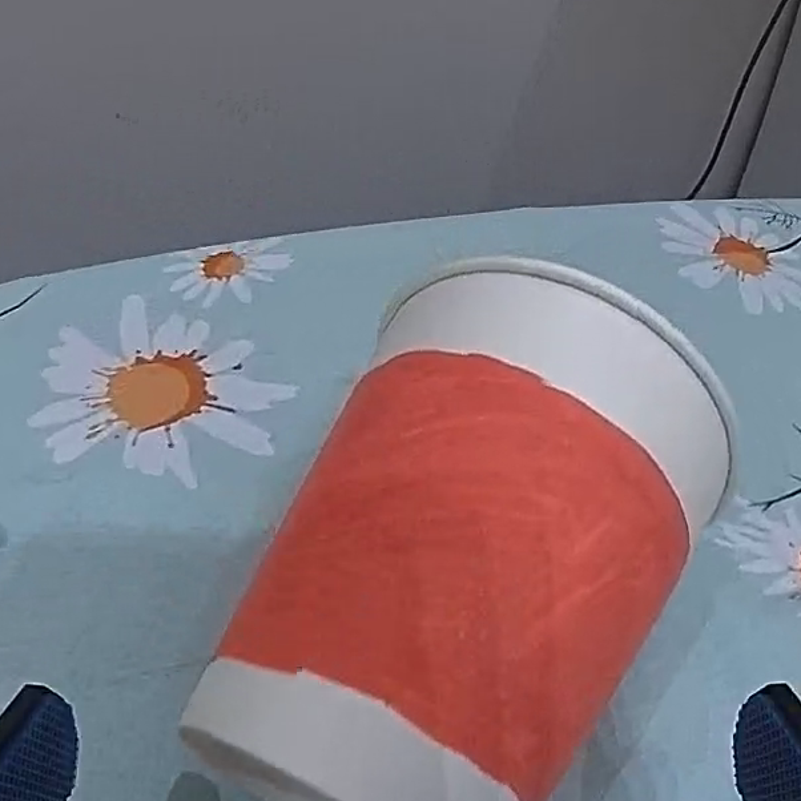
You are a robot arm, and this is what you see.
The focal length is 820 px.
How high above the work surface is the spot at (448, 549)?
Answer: 0.058 m
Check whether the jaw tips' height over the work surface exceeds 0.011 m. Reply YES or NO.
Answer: YES
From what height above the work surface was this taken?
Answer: 0.149 m
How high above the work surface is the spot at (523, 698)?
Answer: 0.050 m
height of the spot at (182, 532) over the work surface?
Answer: 0.000 m
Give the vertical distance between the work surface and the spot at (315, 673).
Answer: 0.054 m
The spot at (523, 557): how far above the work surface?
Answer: 0.057 m
